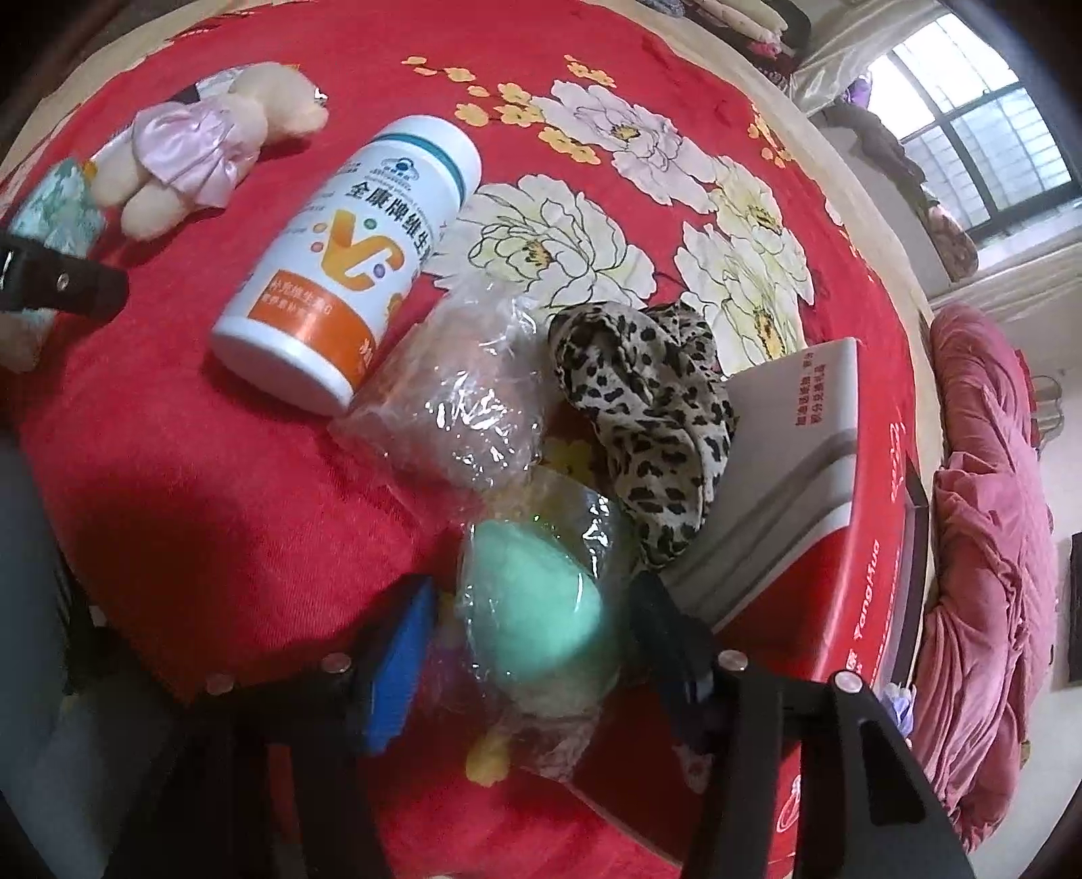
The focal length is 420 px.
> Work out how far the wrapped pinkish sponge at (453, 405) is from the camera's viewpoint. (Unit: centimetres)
about 10.2 centimetres
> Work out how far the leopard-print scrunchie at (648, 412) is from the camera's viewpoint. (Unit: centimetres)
about 11.5 centimetres
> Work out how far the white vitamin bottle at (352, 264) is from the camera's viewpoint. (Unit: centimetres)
about 9.1 centimetres
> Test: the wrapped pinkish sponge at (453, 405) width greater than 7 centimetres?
no
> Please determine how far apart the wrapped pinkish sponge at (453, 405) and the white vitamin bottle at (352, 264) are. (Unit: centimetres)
about 4.8 centimetres
